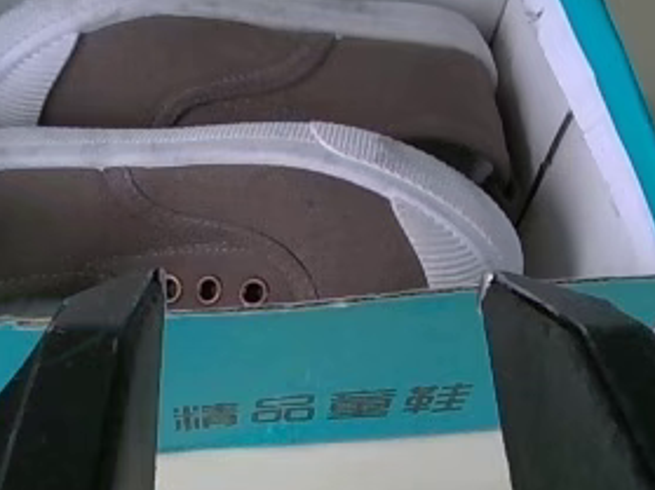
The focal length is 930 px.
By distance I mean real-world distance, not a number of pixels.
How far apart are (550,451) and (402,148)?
15.2cm

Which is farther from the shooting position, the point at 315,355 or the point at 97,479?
the point at 315,355

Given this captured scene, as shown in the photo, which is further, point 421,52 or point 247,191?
point 421,52

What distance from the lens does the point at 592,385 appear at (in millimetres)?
75

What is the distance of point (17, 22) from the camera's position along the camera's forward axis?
249mm

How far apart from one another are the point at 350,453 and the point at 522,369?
0.171m

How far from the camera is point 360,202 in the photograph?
22.3cm

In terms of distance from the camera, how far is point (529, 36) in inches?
10.46

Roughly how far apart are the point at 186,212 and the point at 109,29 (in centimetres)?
5.9

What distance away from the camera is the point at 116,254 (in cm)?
23.3

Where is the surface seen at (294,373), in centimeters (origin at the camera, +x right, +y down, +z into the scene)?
(-0.8, 3.0, 21.6)

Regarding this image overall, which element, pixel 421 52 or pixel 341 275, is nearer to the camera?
pixel 341 275

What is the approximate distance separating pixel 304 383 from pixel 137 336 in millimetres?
144

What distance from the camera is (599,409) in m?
0.073

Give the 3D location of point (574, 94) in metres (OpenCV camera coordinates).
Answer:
(0.062, -0.038, 0.241)

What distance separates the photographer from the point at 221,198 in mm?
229

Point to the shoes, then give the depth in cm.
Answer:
(224, 139), 23.1 cm

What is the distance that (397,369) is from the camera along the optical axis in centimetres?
21.9
